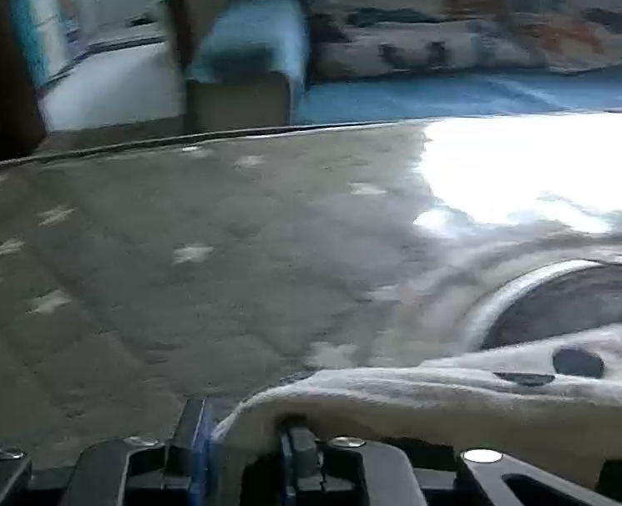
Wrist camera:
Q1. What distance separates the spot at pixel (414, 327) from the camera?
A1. approximately 33.1 centimetres

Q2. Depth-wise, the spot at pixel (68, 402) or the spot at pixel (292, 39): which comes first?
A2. the spot at pixel (68, 402)

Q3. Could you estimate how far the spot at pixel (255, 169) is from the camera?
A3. approximately 49.9 centimetres

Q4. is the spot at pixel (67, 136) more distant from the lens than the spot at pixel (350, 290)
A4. yes

